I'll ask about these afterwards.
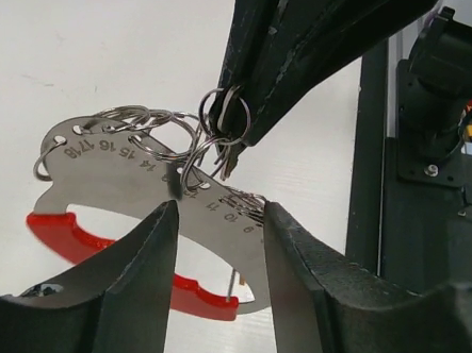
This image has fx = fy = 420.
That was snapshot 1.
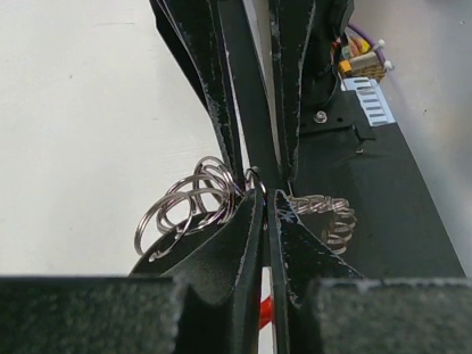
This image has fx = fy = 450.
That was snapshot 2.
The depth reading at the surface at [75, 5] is 57.4 cm.
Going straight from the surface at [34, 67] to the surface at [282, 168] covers 45.5 cm.
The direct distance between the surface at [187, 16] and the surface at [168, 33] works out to 3.0 cm.
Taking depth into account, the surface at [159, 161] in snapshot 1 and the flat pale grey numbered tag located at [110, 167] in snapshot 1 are 1.9 cm apart.
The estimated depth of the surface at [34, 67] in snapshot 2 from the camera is 51.9 cm.
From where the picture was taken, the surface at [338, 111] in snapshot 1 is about 52.2 cm away.
